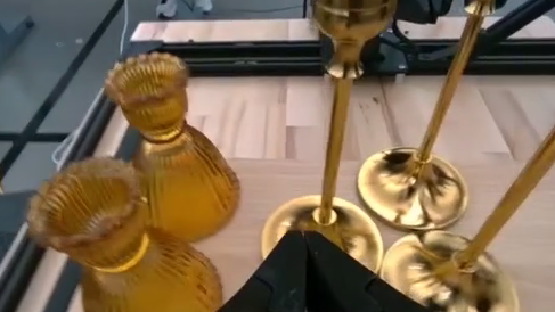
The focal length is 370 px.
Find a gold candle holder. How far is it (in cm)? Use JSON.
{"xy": [190, 185], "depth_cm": 20.2}
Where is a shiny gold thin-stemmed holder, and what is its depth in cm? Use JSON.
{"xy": [441, 268], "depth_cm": 18.6}
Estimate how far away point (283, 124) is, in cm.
50.0
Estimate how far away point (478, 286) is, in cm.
18.2
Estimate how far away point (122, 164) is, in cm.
13.7
